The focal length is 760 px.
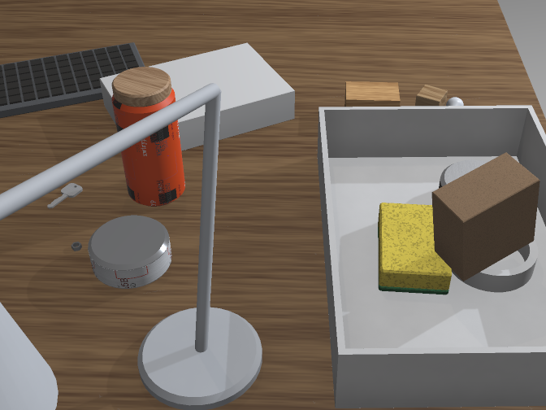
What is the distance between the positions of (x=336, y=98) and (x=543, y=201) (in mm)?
342

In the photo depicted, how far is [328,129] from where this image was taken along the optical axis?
934mm

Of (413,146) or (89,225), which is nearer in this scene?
(89,225)

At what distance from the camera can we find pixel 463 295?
774 millimetres

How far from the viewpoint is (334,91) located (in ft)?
3.575

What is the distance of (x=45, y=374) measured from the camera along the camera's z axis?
0.405 metres

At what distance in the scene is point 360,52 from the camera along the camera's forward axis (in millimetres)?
1177

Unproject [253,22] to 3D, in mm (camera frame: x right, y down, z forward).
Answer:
(-33, -304, 1261)

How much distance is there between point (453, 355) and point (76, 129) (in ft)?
2.020

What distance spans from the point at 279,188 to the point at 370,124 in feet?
0.452

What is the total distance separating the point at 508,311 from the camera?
757 millimetres

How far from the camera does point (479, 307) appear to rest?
0.762 m

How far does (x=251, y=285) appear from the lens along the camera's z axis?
79.5 centimetres

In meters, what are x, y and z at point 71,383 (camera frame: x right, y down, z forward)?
(-0.186, 0.165, 0.703)

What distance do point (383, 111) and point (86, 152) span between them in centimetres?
52.7
